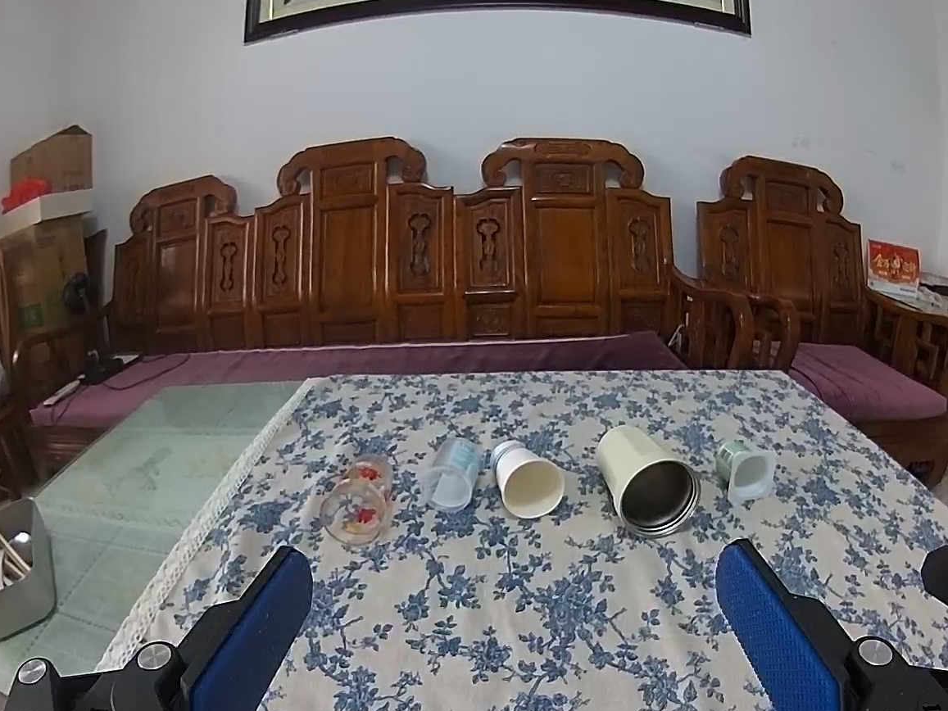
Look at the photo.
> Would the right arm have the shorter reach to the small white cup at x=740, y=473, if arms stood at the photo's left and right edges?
yes
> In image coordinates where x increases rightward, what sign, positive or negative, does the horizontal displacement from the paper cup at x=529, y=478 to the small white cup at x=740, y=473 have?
positive
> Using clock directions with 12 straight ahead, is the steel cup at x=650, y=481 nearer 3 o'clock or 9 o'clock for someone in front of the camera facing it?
9 o'clock
